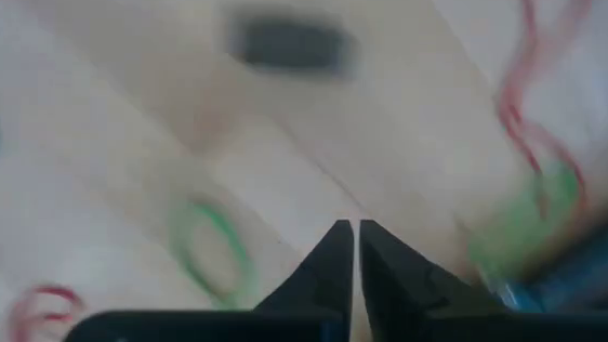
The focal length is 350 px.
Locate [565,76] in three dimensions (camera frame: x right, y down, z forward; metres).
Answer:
(0.137, -0.050, 0.180)

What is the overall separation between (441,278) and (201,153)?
0.485 ft

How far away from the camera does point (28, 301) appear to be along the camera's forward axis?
0.216 metres

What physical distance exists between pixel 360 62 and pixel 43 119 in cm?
16.0

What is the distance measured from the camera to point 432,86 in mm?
179

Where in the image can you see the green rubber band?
(212,247)

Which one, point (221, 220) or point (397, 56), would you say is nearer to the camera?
point (397, 56)

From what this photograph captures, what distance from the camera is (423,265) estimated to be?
7.3cm

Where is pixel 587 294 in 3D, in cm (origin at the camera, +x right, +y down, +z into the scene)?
(17.8, 7.8, 21.1)

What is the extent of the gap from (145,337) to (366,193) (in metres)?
0.173

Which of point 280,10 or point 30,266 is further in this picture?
point 30,266

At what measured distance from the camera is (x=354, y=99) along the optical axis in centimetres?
18.0

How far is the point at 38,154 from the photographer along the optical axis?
18.4cm

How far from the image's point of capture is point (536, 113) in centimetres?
18.6

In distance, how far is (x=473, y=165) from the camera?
0.196 meters

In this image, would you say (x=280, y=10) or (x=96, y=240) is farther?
(x=96, y=240)

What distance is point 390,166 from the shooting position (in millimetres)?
194

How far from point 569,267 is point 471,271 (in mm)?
59
